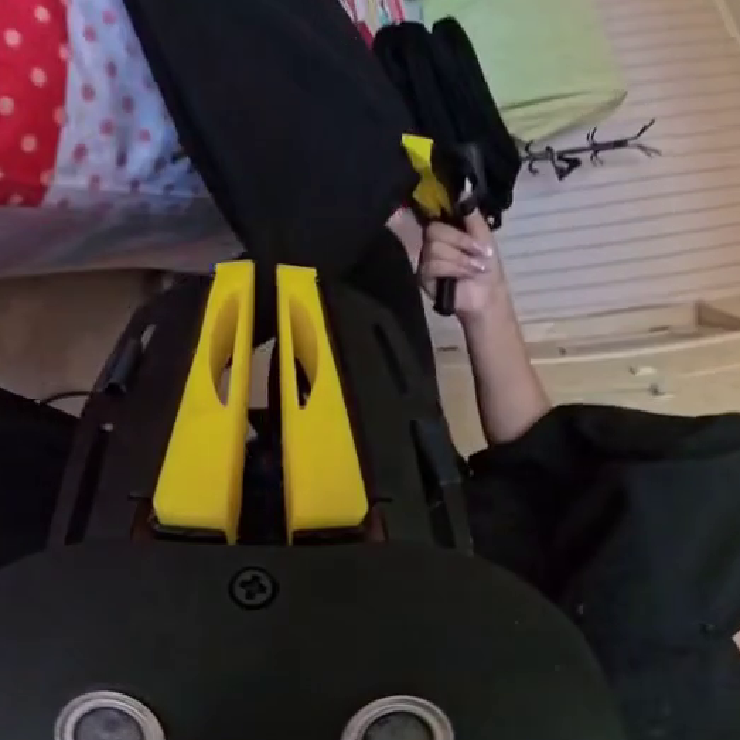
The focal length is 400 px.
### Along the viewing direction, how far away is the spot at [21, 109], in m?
about 0.110 m

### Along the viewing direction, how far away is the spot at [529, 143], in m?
about 2.331 m

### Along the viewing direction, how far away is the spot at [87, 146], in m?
about 0.155 m

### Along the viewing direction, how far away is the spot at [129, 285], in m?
about 0.850 m

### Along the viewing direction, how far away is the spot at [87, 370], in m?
about 0.774 m

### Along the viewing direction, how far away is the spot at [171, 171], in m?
about 0.222 m

